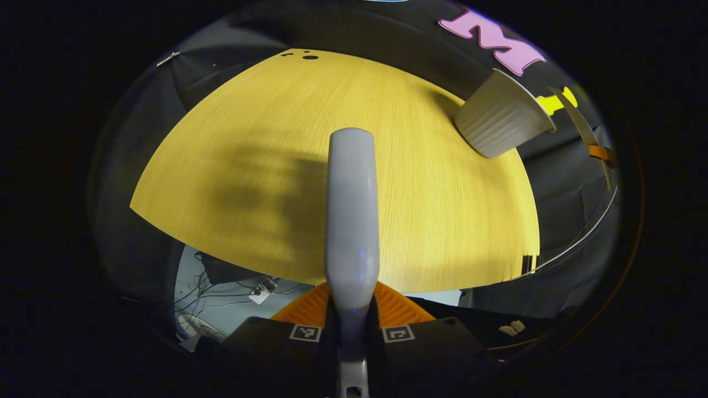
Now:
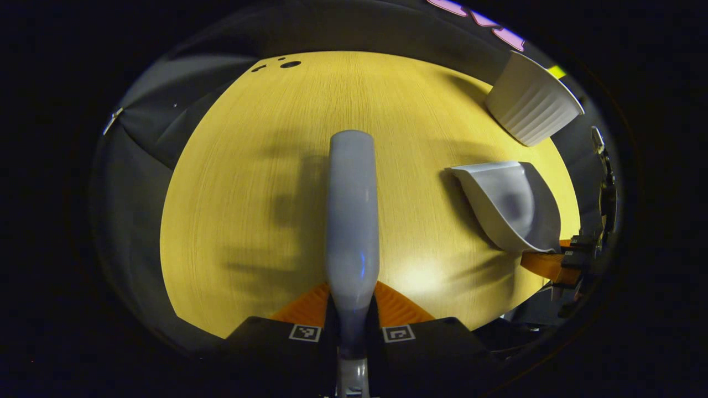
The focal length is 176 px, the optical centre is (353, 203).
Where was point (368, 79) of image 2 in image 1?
[359, 77]
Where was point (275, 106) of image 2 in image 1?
[285, 80]
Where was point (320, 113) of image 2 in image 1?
[312, 89]
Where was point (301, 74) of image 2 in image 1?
[313, 64]
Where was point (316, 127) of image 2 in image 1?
[305, 96]
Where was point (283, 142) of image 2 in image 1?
[280, 100]
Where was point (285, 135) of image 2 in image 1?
[283, 96]
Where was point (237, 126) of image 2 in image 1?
[253, 85]
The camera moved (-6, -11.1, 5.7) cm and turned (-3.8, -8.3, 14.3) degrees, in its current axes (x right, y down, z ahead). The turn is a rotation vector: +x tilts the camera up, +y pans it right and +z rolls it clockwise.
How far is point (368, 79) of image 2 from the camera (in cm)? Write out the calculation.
In image 1: (359, 77)
Lens distortion: too large to triangulate
Depth by eye ~ 27.0 cm
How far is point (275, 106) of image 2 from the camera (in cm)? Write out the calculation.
In image 1: (285, 80)
Lens distortion: too large to triangulate
Depth by eye ~ 23.4 cm
